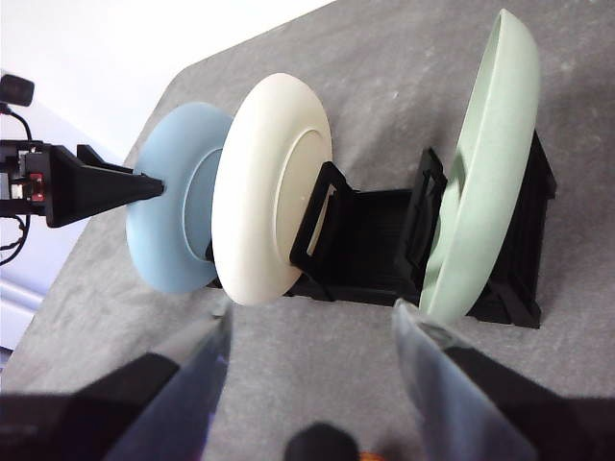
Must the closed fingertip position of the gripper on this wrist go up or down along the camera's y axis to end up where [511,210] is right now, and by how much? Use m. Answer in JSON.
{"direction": "up", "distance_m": 0.034}

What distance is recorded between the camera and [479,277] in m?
0.21

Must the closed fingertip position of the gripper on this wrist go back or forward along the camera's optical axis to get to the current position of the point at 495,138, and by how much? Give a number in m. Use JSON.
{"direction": "forward", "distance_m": 0.053}

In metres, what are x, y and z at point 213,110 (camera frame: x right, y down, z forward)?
(-0.099, -0.116, 0.425)

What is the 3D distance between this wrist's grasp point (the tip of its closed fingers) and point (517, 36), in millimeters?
166

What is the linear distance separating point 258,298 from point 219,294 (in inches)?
7.46

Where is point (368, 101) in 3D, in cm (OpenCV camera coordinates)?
(6.6, -16.0, 54.1)

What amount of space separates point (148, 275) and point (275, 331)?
0.13m

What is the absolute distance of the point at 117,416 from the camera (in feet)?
0.22

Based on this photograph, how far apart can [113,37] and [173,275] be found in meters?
0.77

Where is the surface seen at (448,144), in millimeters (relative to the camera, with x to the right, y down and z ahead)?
(132, -84, 430)

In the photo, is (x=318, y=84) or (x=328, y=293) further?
(x=318, y=84)

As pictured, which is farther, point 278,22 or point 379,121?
point 278,22

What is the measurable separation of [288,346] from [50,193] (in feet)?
0.79

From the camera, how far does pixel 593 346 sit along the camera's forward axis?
0.28m

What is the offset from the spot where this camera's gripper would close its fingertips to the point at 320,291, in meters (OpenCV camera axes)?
(0.005, 0.032, 0.269)

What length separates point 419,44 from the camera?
538mm

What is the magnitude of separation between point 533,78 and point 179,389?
0.20 meters

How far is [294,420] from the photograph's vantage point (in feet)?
1.22

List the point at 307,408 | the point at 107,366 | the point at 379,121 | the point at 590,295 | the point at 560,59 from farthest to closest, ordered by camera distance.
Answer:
the point at 107,366 > the point at 379,121 > the point at 560,59 > the point at 307,408 > the point at 590,295

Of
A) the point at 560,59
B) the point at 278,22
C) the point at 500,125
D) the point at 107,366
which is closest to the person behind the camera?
the point at 500,125

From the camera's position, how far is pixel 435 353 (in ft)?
0.33

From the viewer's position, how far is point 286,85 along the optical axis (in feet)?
1.07

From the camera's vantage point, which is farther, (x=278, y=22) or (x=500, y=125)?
(x=278, y=22)

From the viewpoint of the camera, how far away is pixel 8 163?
12.75 inches

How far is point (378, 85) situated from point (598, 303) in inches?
14.26

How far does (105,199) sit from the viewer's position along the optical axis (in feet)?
1.14
